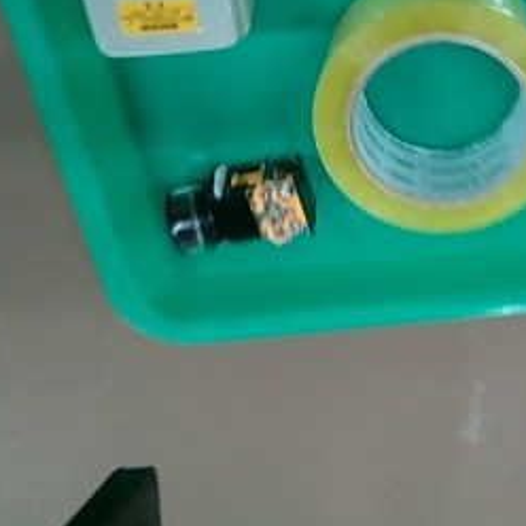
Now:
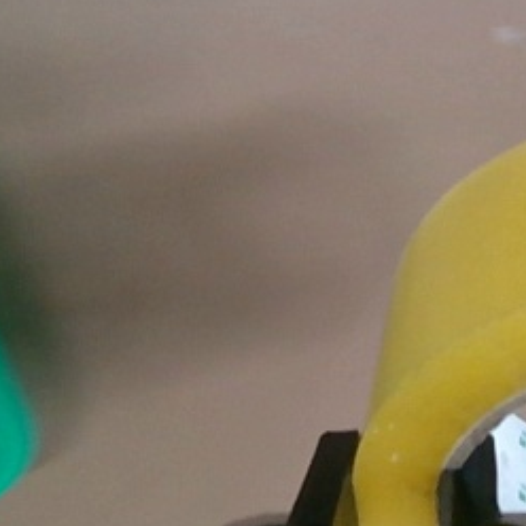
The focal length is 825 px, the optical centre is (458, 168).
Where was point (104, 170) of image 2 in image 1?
out of view
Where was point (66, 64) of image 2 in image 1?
out of view
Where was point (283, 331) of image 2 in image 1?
out of view
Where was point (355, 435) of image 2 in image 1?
on the gripper
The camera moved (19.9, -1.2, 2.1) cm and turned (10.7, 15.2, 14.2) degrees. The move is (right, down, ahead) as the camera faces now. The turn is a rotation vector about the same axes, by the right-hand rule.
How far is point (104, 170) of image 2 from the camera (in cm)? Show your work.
Same point in image 1: out of view, so can't triangulate
Depth by eye: about 39.7 cm
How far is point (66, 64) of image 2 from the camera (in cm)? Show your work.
Same point in image 1: out of view, so can't triangulate
Depth by eye: about 37.8 cm
